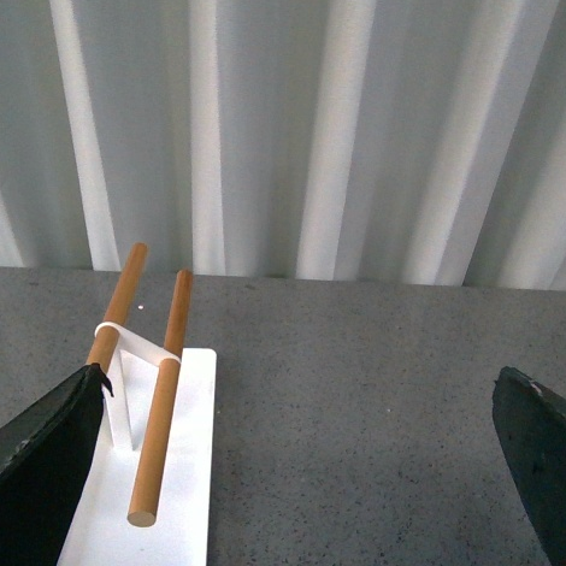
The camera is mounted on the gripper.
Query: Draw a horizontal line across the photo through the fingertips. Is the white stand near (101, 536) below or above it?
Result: Below.
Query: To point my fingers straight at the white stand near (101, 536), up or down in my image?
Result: Down.
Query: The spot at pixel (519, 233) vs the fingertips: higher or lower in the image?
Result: Higher.
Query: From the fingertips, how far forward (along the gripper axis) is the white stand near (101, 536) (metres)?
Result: 0.12 meters.
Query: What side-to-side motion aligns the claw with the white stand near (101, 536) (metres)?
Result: Left 0.11 meters.
